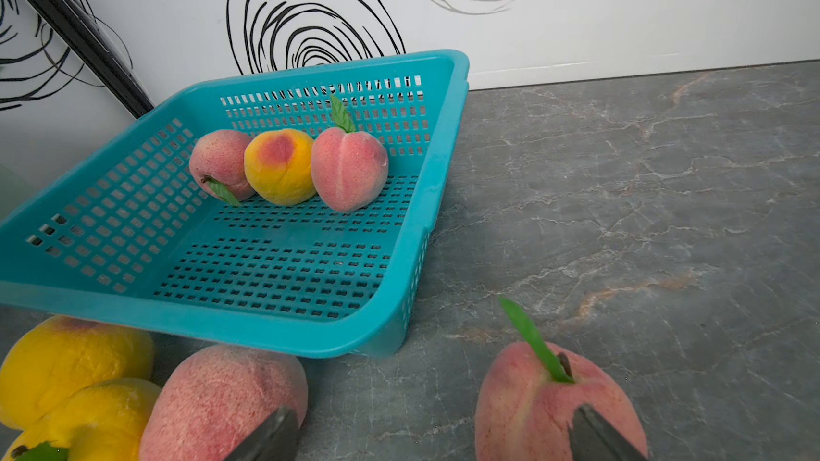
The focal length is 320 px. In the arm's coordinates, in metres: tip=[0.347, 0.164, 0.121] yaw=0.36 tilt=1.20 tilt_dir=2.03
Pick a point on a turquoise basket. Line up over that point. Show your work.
Turquoise basket: pixel (122, 247)
Where the gripper would land: (475, 432)
Gap right in the picture ~ -0.329 m
Gap up in the picture ~ 0.148 m
Picture right, in the arm's axes = (cos(yaw), sin(yaw)) = (cos(0.36), sin(0.36)) = (0.936, 0.352)
Picture up, in the arm's axes = (-sin(yaw), cos(yaw)) = (-0.352, 0.936)
Move = gap right * picture right + gap up * picture up = -0.329 * (0.936, 0.352) + 0.148 * (-0.352, 0.936) = (-0.360, 0.023) m
Target = tip + move = (0.347, 0.164) + (-0.360, 0.023) = (-0.013, 0.187) m
Length of the move = sqrt((-0.360)**2 + 0.023**2) = 0.361 m
Lined up already (within 0.02 m)? 0.361 >= 0.02, so no
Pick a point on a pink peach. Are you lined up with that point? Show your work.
Pink peach: pixel (350, 165)
Where the gripper would land: (475, 432)
Gap right in the picture ~ -0.096 m
Gap up in the picture ~ 0.189 m
Picture right, in the arm's axes = (cos(yaw), sin(yaw)) = (cos(0.36), sin(0.36)) = (0.936, 0.352)
Picture up, in the arm's axes = (-sin(yaw), cos(yaw)) = (-0.352, 0.936)
Move = gap right * picture right + gap up * picture up = -0.096 * (0.936, 0.352) + 0.189 * (-0.352, 0.936) = (-0.156, 0.143) m
Target = tip + move = (0.347, 0.164) + (-0.156, 0.143) = (0.191, 0.307) m
Length of the move = sqrt((-0.156)**2 + 0.143**2) = 0.212 m
Lined up (within 0.02 m)? 0.212 >= 0.02, so no
